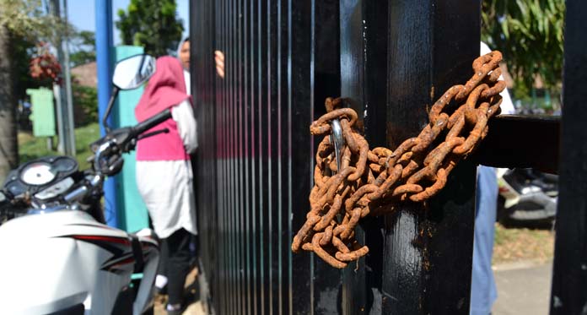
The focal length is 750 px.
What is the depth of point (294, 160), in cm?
137.3
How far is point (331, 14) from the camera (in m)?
1.256
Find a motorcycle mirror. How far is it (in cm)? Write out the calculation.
Location: (129, 78)
Opposite edges: (102, 124), (146, 55)
Apparent size = √((146 − 102)² + (124 − 55)²) = 82 px
Physical size ≈ 23.5 cm
Distance = focal length × physical size / apparent size = 750 × 23.5 / 82 = 214.9 cm
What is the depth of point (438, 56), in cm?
102.6
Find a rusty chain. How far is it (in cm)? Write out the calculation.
Location: (391, 165)
Opposite edges: (292, 241), (503, 81)
Apparent size = √((503 − 292)² + (241 − 81)²) = 265 px
Physical size ≈ 36.1 cm
Distance = focal length × physical size / apparent size = 750 × 36.1 / 265 = 102.2 cm
